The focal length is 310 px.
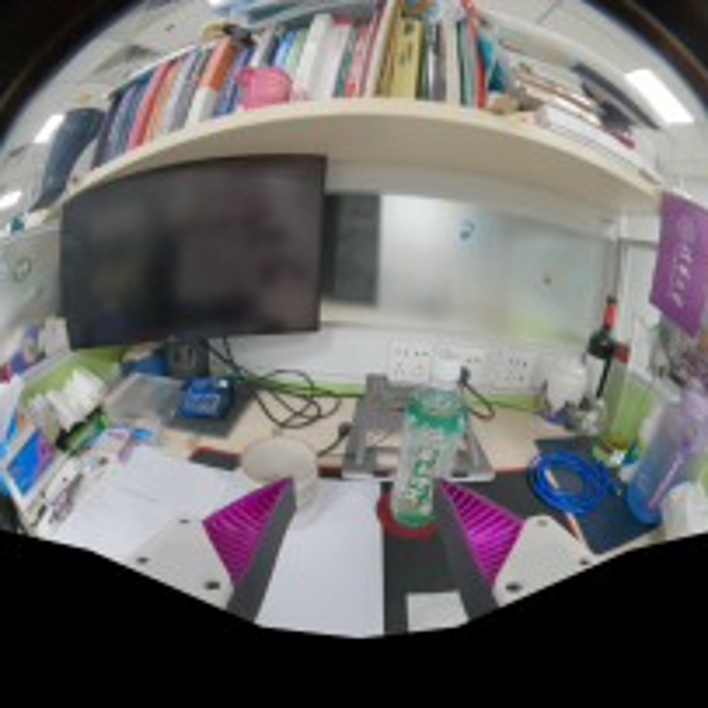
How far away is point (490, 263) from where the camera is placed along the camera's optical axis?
1.748 feet

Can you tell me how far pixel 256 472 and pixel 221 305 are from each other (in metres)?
0.30

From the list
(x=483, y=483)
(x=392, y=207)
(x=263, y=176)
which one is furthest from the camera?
(x=392, y=207)

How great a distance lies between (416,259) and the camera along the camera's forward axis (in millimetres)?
550

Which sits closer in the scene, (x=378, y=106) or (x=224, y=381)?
(x=378, y=106)

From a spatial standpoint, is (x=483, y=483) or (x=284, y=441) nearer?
(x=284, y=441)

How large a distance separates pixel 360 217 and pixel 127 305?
471 millimetres

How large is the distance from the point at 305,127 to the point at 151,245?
32.8cm

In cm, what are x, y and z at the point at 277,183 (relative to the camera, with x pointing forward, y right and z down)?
(43.1, -12.6, -27.9)

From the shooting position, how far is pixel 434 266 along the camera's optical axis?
0.55m

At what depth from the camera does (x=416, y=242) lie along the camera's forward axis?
53.8 cm

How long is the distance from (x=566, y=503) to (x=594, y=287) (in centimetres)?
47.2

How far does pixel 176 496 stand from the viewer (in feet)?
1.08

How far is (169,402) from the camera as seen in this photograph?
48.3 centimetres

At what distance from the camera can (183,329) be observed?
491 millimetres

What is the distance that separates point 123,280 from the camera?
16.76 inches

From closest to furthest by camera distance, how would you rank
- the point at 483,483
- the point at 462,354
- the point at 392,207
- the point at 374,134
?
the point at 374,134, the point at 483,483, the point at 392,207, the point at 462,354

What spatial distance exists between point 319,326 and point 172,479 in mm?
360

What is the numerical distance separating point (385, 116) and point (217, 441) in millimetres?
534

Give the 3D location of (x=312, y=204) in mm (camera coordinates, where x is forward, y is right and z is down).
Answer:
(458, -70, -247)

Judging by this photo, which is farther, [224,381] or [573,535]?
[224,381]

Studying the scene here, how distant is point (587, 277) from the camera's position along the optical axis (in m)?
0.50

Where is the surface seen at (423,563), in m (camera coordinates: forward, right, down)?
(0.273, 0.076, 0.231)
